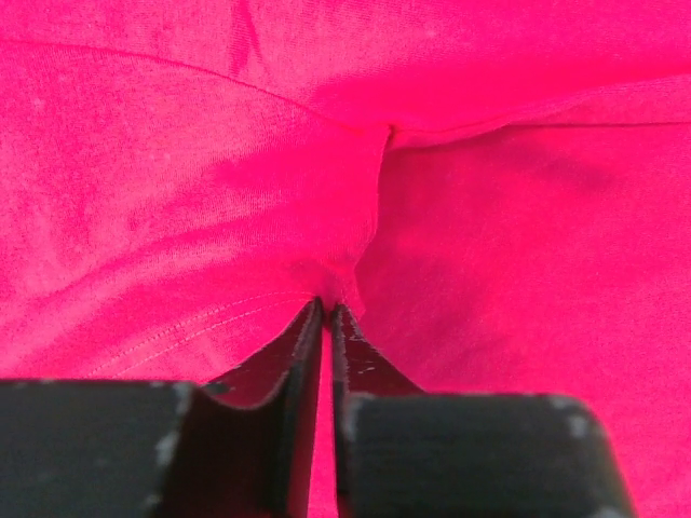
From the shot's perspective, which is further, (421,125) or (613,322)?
(613,322)

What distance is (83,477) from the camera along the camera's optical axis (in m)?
0.029

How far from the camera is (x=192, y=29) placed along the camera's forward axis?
5.11 inches

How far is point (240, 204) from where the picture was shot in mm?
148

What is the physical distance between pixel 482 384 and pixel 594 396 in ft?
0.167

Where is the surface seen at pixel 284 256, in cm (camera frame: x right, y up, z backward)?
(-2.1, 0.2, -14.9)

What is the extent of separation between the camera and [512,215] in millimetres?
155

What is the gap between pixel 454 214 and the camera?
6.07 inches

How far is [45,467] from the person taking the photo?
30 millimetres

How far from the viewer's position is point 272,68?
13.5 centimetres

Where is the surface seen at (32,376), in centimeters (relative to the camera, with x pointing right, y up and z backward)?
(-12.0, -4.4, -16.0)

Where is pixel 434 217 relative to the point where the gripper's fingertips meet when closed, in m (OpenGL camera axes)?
(0.039, 0.034, -0.005)

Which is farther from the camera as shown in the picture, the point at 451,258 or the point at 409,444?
the point at 451,258

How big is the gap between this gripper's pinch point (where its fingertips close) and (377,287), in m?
0.024

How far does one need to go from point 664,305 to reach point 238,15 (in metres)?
0.192

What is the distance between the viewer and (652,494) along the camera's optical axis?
0.198 m

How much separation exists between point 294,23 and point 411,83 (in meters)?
0.042

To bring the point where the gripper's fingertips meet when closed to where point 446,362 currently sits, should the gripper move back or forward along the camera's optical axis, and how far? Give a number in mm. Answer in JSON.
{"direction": "forward", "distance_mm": 24}

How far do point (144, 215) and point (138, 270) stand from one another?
0.065 ft

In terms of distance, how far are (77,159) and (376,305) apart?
11.7 centimetres

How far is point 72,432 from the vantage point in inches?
1.23

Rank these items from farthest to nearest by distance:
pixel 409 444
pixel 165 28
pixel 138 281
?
pixel 138 281 > pixel 165 28 > pixel 409 444

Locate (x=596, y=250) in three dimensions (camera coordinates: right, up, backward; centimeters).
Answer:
(9.7, 0.4, -16.1)

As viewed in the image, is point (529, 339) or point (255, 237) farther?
point (529, 339)

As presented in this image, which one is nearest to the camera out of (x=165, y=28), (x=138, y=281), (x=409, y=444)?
(x=409, y=444)

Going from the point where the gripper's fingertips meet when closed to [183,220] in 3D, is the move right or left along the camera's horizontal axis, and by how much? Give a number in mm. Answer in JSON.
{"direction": "left", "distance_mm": 51}

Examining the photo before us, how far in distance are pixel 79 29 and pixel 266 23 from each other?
56 mm
